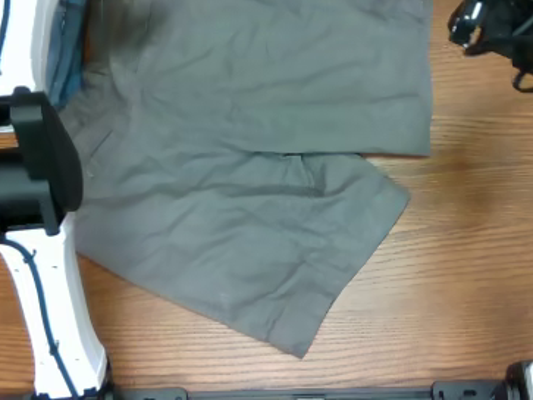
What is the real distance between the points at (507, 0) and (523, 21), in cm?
2.8
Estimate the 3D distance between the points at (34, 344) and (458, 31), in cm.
50.9
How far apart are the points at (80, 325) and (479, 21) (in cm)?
49.1
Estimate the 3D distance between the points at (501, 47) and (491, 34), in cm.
1.6
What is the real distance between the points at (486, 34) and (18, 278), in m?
0.49
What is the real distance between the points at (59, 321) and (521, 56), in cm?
50.4
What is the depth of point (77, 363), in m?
0.66
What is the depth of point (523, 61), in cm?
64.0
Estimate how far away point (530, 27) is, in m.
0.60
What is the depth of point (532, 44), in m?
0.60
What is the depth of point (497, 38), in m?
0.63
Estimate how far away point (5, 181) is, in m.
0.57
